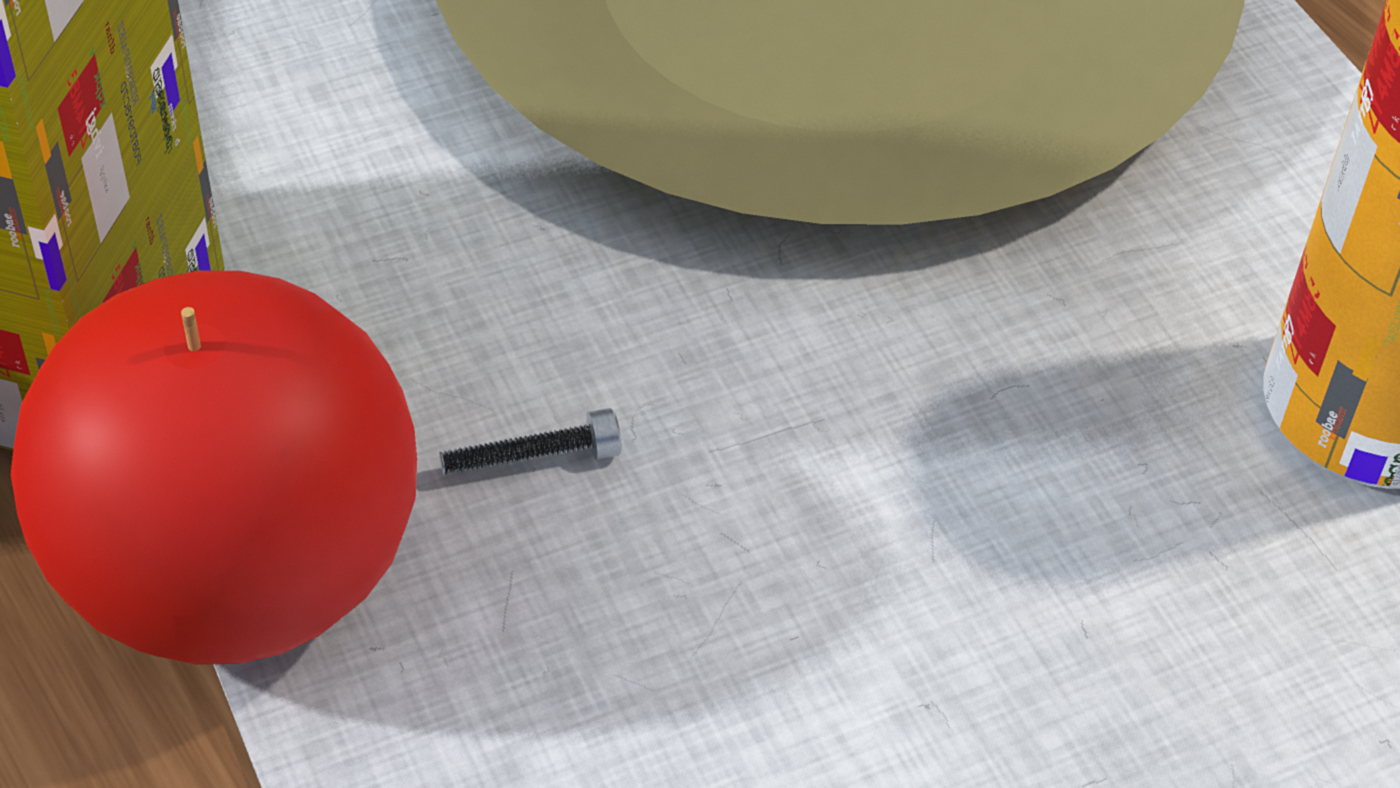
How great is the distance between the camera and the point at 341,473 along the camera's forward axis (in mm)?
475

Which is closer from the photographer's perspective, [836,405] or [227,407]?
[227,407]

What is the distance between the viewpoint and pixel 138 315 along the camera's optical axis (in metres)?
0.482

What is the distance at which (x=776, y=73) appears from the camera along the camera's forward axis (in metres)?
0.637

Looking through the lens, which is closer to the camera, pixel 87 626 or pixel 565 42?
pixel 87 626

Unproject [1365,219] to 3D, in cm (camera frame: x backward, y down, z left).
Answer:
(-50.5, -3.7, -14.0)

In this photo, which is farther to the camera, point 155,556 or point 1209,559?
point 1209,559

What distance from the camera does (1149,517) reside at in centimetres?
55.1

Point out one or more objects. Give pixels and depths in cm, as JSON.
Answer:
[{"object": "bolt", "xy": [541, 444], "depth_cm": 55.0}]

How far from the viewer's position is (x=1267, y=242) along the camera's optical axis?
1.998 ft

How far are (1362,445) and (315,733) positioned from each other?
0.243 m

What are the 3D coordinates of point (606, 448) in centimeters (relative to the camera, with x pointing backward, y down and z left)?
(-55.0, 1.3, 2.1)

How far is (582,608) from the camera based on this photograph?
1.739 ft

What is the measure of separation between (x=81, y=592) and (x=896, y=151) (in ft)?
0.795

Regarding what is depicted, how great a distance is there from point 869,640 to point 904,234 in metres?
0.124

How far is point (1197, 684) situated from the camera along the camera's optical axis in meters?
0.523

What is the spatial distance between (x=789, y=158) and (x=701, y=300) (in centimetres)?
4.7

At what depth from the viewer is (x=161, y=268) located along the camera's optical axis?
551mm
